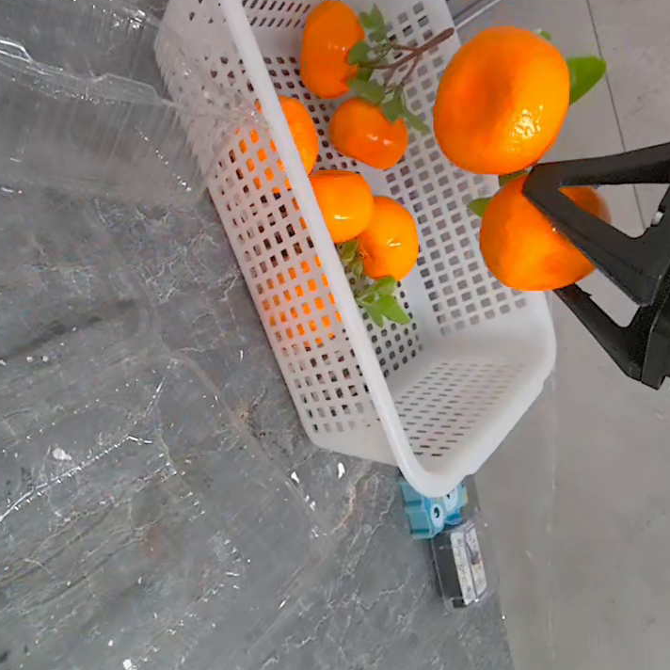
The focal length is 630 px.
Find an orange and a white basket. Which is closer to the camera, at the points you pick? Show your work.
Orange: at (506, 84), depth ≈ 27.4 cm
White basket: at (419, 393), depth ≈ 49.7 cm
Depths: 27.4 < 49.7
Answer: orange
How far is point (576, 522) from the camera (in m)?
0.614
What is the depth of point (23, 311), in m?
0.314
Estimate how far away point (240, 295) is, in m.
0.424
